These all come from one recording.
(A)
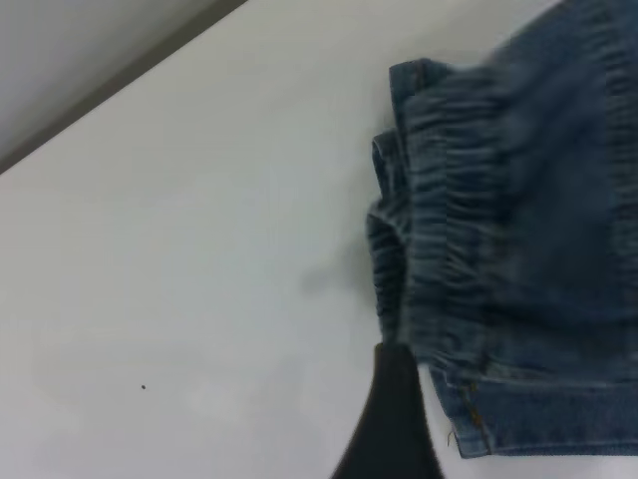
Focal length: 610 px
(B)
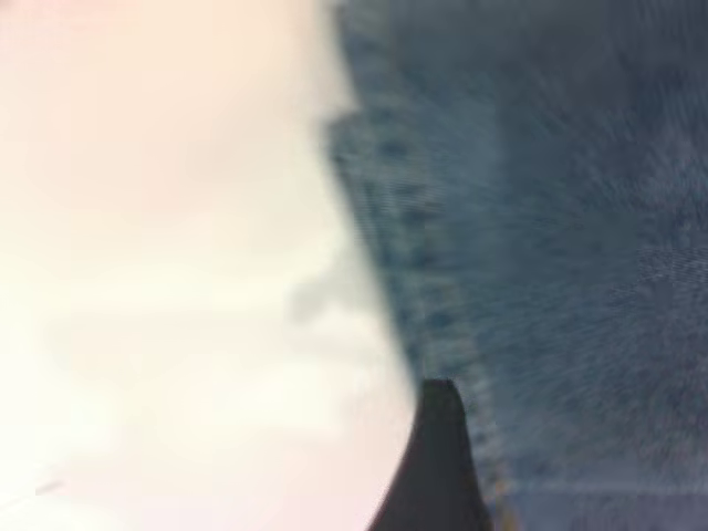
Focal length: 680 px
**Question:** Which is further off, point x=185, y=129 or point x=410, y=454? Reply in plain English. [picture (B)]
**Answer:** Of point x=185, y=129 and point x=410, y=454, the one sitting further away is point x=185, y=129.

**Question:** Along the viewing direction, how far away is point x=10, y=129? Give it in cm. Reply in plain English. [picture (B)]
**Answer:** The depth of point x=10, y=129 is 23.9 cm.

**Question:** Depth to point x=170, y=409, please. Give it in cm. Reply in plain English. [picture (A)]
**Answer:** The depth of point x=170, y=409 is 33.8 cm.

